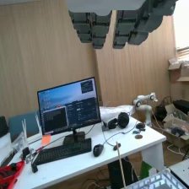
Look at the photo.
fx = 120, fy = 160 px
The span of the monitor near (70, 105) along its longest direction is 21.3 inches.
